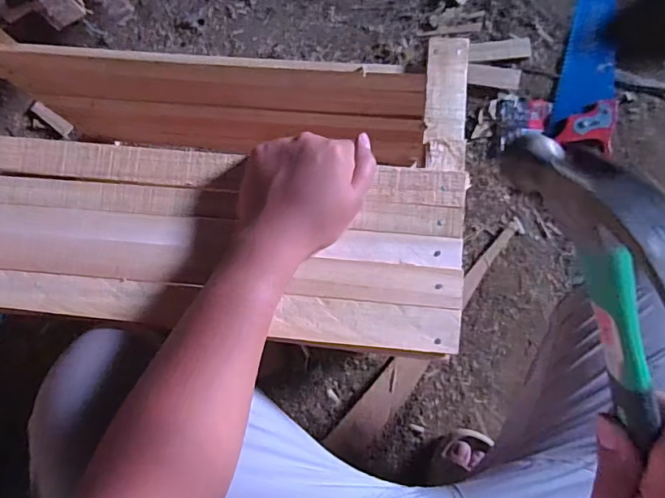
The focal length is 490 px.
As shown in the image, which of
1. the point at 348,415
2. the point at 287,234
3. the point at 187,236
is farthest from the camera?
the point at 348,415

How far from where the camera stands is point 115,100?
635mm

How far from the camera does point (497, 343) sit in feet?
2.570

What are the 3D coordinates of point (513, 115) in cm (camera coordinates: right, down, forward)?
(28.2, -21.0, 80.2)

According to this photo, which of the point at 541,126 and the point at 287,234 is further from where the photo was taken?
the point at 541,126

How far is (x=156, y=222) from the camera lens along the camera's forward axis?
1.447 feet

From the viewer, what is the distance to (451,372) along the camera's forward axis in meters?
0.777

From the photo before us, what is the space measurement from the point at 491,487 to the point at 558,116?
0.580 m

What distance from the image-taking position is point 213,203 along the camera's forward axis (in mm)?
435

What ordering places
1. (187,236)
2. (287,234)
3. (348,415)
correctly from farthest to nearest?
(348,415), (187,236), (287,234)

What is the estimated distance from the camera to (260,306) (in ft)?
1.246

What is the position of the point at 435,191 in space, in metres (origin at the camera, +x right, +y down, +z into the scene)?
(0.090, -0.050, 0.445)

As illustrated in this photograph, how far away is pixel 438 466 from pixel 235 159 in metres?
0.553

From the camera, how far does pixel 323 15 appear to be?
2.707 feet

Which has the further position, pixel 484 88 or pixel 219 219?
pixel 484 88

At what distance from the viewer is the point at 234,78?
2.146 feet

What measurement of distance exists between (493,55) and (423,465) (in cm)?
66.2

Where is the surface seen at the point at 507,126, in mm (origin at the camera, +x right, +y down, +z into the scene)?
(271, -191, 799)

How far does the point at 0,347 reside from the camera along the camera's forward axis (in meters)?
0.816

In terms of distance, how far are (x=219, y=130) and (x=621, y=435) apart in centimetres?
60.4

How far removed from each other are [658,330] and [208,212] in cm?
41.5

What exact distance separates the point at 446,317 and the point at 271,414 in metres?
0.187

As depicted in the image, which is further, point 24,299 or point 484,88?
point 484,88
